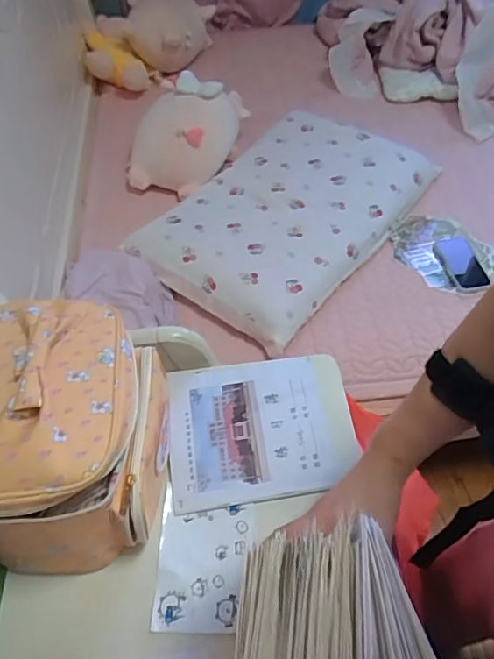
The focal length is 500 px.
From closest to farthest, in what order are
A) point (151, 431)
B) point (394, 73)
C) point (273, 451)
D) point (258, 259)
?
point (151, 431) < point (273, 451) < point (258, 259) < point (394, 73)

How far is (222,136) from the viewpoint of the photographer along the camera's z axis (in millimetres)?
1204

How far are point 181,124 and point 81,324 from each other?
0.768 m

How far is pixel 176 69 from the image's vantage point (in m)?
1.502

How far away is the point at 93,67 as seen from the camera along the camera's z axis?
4.644 ft

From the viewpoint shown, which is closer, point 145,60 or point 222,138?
point 222,138

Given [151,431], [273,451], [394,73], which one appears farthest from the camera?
[394,73]

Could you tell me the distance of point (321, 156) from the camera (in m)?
1.203

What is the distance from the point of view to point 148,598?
51.3 cm

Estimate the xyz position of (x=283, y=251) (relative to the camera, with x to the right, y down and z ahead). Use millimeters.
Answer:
(74, -158, 1023)

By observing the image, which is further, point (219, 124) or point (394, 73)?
point (394, 73)

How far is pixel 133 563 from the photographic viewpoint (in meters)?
0.537

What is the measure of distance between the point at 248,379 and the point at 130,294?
45.2 cm

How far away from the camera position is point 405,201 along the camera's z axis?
113.9cm

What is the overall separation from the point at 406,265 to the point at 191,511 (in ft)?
2.448

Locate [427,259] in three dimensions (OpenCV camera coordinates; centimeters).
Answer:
(39.3, -15.1, 109.2)

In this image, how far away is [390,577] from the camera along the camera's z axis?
0.331m

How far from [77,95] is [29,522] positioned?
4.060 feet

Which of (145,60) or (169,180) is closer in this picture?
(169,180)

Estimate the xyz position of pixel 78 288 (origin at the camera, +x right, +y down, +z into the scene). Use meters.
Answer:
(-0.335, -0.081, 0.999)

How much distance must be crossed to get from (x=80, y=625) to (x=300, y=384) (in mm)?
351

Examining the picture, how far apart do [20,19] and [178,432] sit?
93.5cm

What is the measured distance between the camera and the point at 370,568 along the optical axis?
13.00 inches
